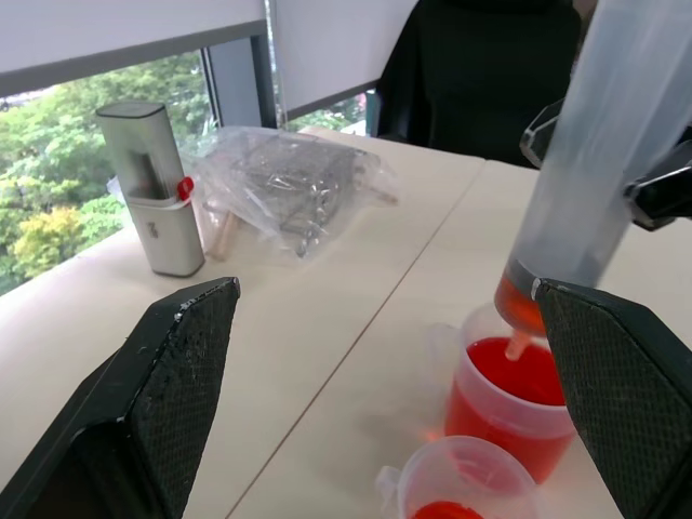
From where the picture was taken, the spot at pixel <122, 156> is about 41.1 cm away.
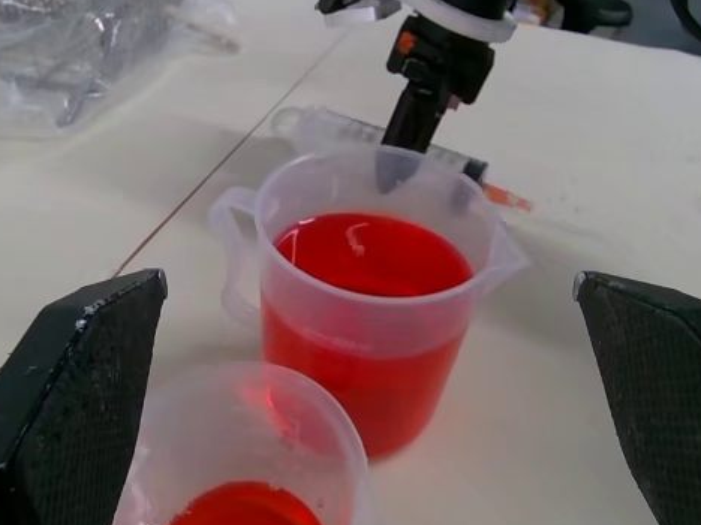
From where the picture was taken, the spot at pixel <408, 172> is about 25.6 cm away.
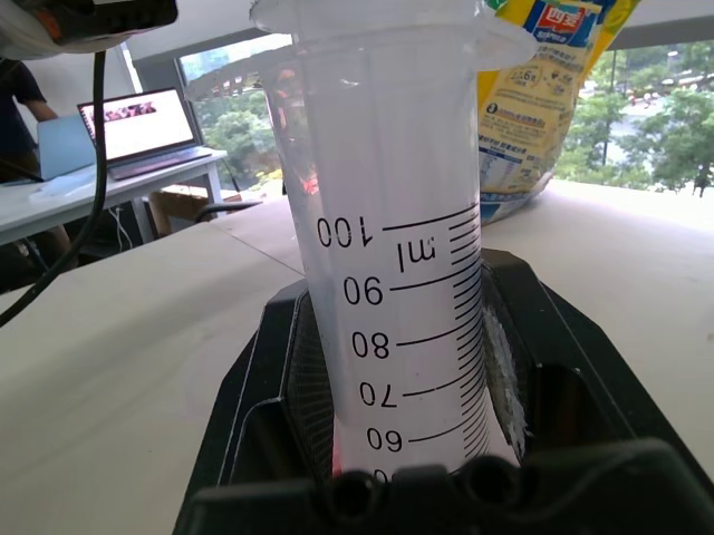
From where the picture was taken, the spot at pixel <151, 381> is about 29.3 cm away.
